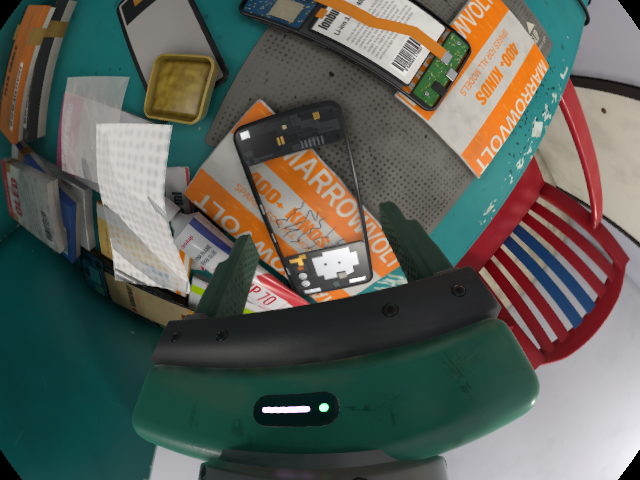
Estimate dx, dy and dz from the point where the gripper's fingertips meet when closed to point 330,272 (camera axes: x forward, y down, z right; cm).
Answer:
(4.3, 3.4, 1.2)

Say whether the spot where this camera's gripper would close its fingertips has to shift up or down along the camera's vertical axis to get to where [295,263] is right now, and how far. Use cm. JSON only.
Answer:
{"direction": "down", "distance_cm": 2.5}

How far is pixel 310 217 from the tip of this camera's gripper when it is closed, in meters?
0.022

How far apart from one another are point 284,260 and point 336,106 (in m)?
0.124

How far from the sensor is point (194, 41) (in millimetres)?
101

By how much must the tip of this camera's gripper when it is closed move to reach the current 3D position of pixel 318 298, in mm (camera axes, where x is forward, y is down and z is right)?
(65, 62, 1)

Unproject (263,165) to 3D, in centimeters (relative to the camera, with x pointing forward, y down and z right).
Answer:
(14.9, -5.1, -3.9)

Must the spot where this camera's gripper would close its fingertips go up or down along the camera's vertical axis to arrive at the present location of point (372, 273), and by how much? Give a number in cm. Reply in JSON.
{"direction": "down", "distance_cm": 3.6}

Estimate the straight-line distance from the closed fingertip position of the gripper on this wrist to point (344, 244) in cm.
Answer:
3.7

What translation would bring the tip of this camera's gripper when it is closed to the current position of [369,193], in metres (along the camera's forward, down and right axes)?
(0.015, -0.029, 0.040)

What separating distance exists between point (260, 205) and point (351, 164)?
7.0cm

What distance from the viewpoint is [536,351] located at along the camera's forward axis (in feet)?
1.282

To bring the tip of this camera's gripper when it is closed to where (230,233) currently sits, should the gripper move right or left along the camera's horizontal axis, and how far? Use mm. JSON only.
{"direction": "left", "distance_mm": 69}

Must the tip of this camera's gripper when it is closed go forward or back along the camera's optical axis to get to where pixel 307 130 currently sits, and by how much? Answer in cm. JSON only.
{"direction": "back", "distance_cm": 1.8}

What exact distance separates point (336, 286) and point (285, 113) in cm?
14.8

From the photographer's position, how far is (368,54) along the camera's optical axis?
0.109 m

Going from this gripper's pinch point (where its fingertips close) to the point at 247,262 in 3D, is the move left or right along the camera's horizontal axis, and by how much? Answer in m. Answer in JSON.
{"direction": "left", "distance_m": 0.042}

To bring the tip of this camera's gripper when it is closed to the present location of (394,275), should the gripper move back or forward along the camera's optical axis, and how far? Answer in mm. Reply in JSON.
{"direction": "forward", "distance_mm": 61}

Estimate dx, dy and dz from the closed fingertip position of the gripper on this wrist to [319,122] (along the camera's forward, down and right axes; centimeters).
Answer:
(-2.0, -6.8, 0.2)

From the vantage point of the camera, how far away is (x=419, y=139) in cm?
14.7
